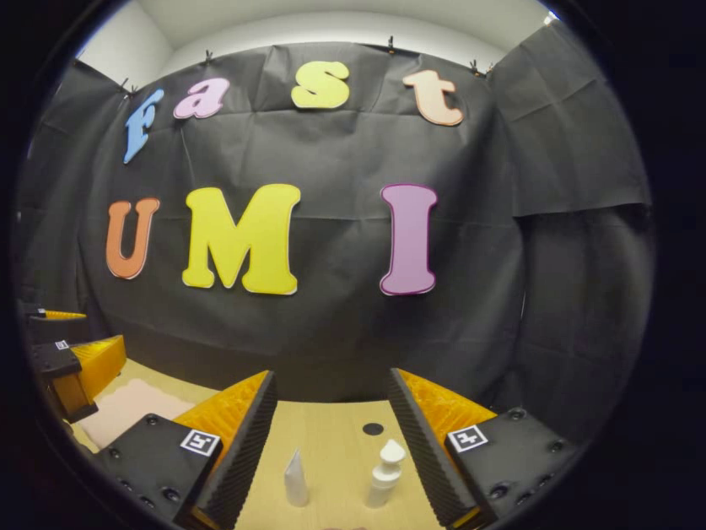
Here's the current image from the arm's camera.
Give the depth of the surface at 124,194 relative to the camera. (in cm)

approximately 72.7 cm

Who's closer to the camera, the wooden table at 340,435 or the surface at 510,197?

the wooden table at 340,435

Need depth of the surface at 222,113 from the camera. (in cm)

approximately 70.6 cm

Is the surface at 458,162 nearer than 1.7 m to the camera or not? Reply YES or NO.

YES

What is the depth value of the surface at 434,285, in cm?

approximately 75.5 cm

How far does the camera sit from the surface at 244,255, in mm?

approximately 704 mm

